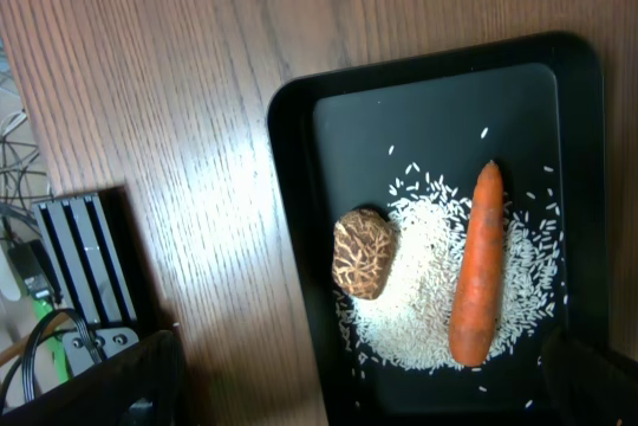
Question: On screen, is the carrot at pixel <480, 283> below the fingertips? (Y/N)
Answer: N.

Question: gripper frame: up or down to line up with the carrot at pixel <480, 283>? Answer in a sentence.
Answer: For pointing at the carrot at pixel <480, 283>, the required vertical shift in the gripper's frame is down.

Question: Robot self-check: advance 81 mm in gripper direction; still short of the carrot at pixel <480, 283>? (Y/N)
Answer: Y

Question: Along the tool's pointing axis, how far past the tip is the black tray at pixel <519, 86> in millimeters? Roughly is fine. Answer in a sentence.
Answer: The approach depth from the fingertips to the black tray at pixel <519, 86> is about 177 mm.

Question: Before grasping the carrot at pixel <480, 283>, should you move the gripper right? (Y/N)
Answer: Y

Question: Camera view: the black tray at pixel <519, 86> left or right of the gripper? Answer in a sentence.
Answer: In the photo, the black tray at pixel <519, 86> is found to the right of the gripper.

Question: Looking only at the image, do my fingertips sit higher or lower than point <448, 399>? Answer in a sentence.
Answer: The fingertips are higher in the image.

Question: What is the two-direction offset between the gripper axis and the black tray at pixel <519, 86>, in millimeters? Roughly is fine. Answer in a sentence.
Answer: In the end effector's frame, pointing the fingers straight at the black tray at pixel <519, 86> calls for a shift of 97 mm to the right and 39 mm up.

